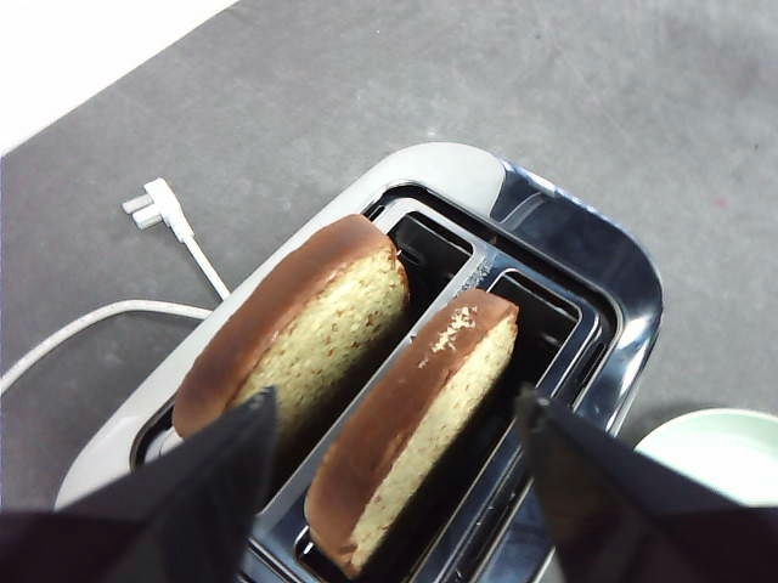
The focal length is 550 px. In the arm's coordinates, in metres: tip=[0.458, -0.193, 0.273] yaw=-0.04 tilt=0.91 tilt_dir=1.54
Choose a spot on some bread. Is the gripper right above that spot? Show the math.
Bread: at (404, 425)
Spot straight below the gripper: (399, 431)
Offset right in the picture ≈ 0.001 m
Offset up in the picture ≈ 0.001 m
Picture right, in the arm's axes = (cos(yaw), sin(yaw)) = (cos(-0.04), sin(-0.04)) = (0.999, -0.040)
Picture up, in the arm's axes = (-sin(yaw), cos(yaw)) = (0.040, 0.999)
Move = offset right × picture right + offset up × picture up = 0.001 × (0.999, -0.040) + 0.001 × (0.040, 0.999) = (0.001, 0.001) m
Goal = tip + move = (0.458, -0.193) + (0.001, 0.001) = (0.459, -0.192) m
Length of the move = √(0.001² + 0.001²) = 0.001 m
Lined up (within 0.02 m)? 0.001 < 0.02, so yes
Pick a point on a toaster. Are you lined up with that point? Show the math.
Toaster: at (471, 221)
Spot straight below the gripper: (399, 431)
Offset right in the picture ≈ 0.032 m
Offset up in the picture ≈ 0.109 m
Picture right, in the arm's axes = (cos(yaw), sin(yaw)) = (cos(-0.04), sin(-0.04)) = (0.999, -0.040)
Picture up, in the arm's axes = (-sin(yaw), cos(yaw)) = (0.040, 0.999)
Move = offset right × picture right + offset up × picture up = 0.032 × (0.999, -0.040) + 0.109 × (0.040, 0.999) = (0.036, 0.108) m
Goal = tip + move = (0.458, -0.193) + (0.036, 0.108) = (0.494, -0.085) m
Length of the move = √(0.036² + 0.108²) = 0.114 m
Lined up (within 0.02 m)? 0.114 ≥ 0.02, so no
